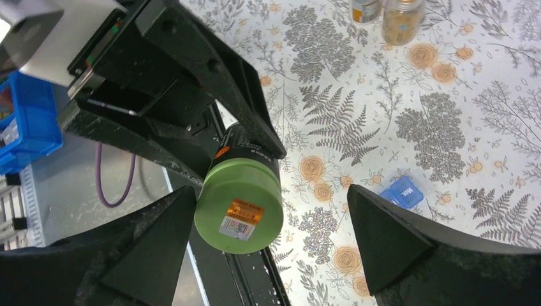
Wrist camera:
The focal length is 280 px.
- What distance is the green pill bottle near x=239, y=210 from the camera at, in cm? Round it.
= 15
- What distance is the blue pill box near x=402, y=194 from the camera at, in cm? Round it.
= 38
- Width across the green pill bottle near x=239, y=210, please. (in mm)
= 45
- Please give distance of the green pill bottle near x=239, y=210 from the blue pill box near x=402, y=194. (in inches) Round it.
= 12
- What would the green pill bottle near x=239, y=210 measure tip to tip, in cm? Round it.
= 7
